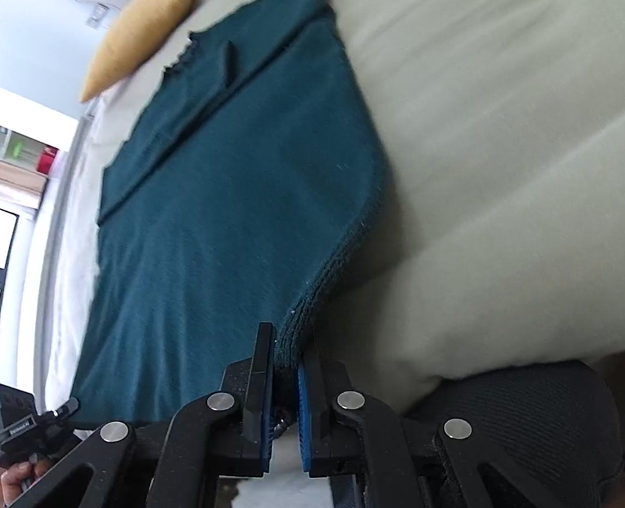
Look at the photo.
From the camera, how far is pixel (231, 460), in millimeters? 63 millimeters
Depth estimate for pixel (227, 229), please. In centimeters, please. 29.5 centimeters
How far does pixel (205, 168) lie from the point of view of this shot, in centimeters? 34.7 centimeters
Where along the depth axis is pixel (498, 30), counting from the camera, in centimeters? 17.6 centimeters
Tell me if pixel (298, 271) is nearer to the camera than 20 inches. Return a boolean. True
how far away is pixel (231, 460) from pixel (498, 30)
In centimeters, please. 27.4 centimeters
